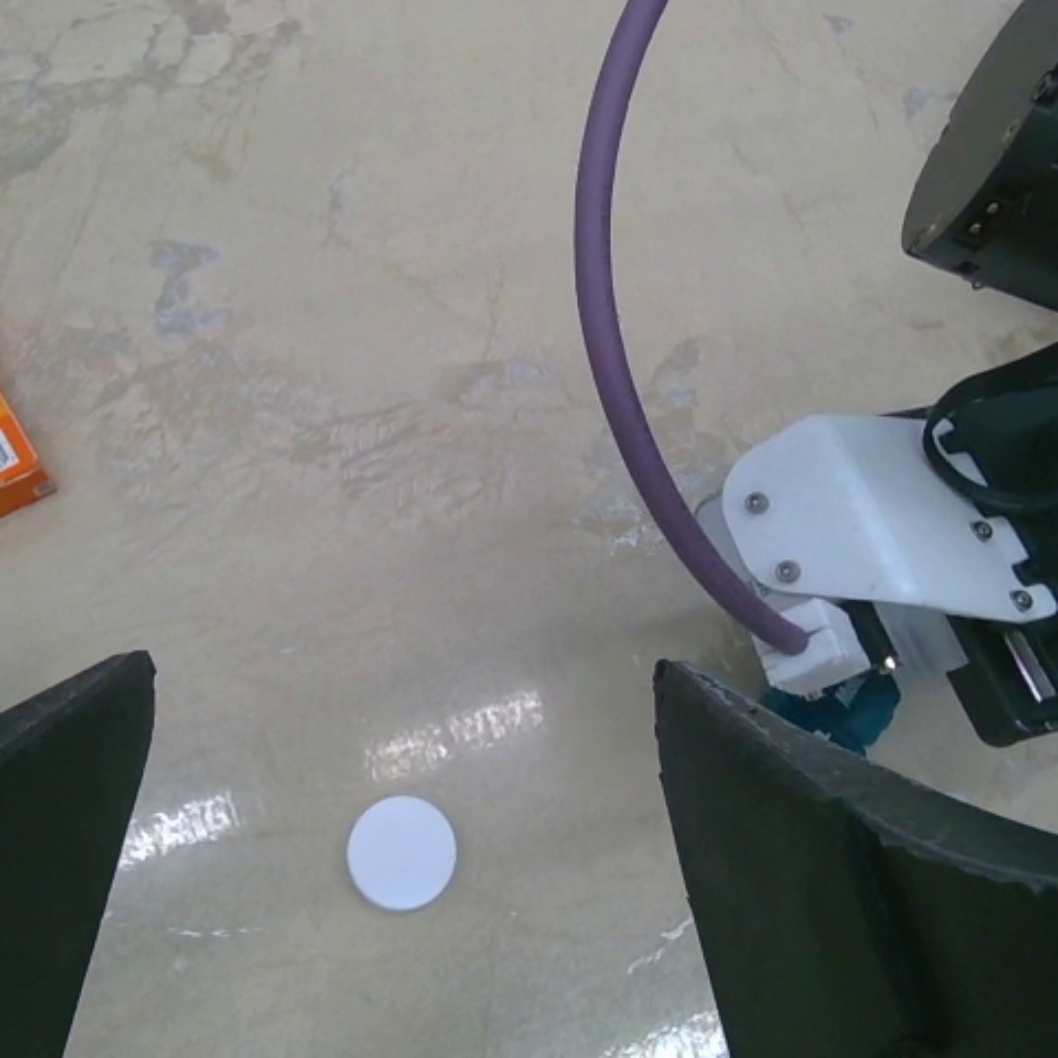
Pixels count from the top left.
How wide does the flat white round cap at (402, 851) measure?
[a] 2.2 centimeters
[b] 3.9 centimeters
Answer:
b
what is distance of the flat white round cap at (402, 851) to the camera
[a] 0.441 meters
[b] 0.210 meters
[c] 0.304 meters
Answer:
c
